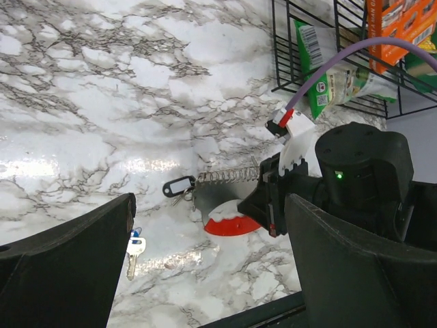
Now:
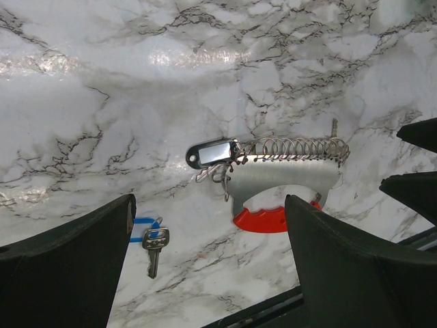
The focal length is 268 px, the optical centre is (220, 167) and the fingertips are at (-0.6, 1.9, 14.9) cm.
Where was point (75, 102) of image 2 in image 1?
[96, 149]
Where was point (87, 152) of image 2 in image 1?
[98, 179]
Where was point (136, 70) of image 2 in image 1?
[133, 135]
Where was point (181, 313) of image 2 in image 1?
[150, 320]
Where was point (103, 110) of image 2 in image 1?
[111, 155]
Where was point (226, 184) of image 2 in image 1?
[194, 202]
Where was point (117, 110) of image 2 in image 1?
[120, 156]
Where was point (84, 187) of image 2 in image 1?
[93, 201]
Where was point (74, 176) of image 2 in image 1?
[88, 193]
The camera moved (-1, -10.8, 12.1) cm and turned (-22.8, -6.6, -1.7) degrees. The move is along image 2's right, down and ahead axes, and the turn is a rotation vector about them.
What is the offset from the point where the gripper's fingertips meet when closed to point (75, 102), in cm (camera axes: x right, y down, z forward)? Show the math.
In image 1: (96, 149)
Lens distortion: small
Corrected for the turn = (96, 149) rotated by (22.8, 6.6, 1.7) degrees = (123, 33)
Shift in y = 33 - 102 = -69 px
Pixels from centre = 33 - 167 = -134 px
Depth = (focal length × move down - pixels from centre × move ahead) / shift = (268 × (-10.8) - (-134) × 12.1) / (-69) = (-2894.4 - (-1621.4)) / (-69) = -1273 / (-69) = 18.4 cm
Right of the camera = (x - centre x) × depth / focal length = (75 - 220) × 18.4 / 268 = -10.0 cm
Down from the camera = (y - centre y) × depth / focal length = (102 - 167) × 18.4 / 268 = -4.5 cm
From the fingertips = (right, down, depth) - fingertips = (-10.0, -4.5, 18.4) - (-0.6, 1.9, 14.9) = (-9.4, -6.4, 3.5) cm
Between the fingers? no
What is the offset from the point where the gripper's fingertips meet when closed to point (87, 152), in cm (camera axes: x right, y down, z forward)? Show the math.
In image 1: (98, 179)
Lens distortion: small
Corrected for the turn = (98, 179) rotated by (22.8, 6.6, 1.7) degrees = (129, 67)
Shift in y = 67 - 152 = -85 px
Pixels from centre = 67 - 167 = -100 px
Depth = (focal length × move down - pixels from centre × move ahead) / shift = (268 × (-10.8) - (-100) × 12.1) / (-85) = (-2894.4 - (-1210)) / (-85) = -1684.4 / (-85) = 19.8 cm
Right of the camera = (x - centre x) × depth / focal length = (87 - 220) × 19.8 / 268 = -9.8 cm
Down from the camera = (y - centre y) × depth / focal length = (152 - 167) × 19.8 / 268 = -1.1 cm
From the fingertips = (right, down, depth) - fingertips = (-9.8, -1.1, 19.8) - (-0.6, 1.9, 14.9) = (-9.2, -3.0, 4.9) cm
Between the fingers? no
